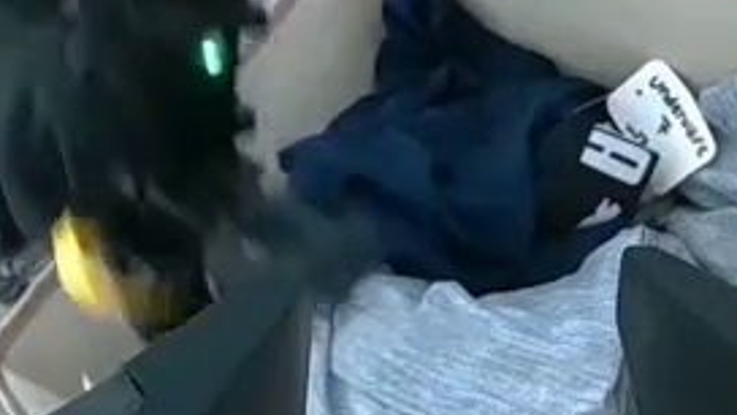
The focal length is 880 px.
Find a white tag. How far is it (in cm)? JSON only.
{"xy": [648, 128], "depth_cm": 34.3}
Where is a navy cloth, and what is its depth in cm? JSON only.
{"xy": [415, 164], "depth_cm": 34.3}
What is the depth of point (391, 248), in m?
0.348
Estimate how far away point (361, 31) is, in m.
0.447
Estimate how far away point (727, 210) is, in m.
0.333
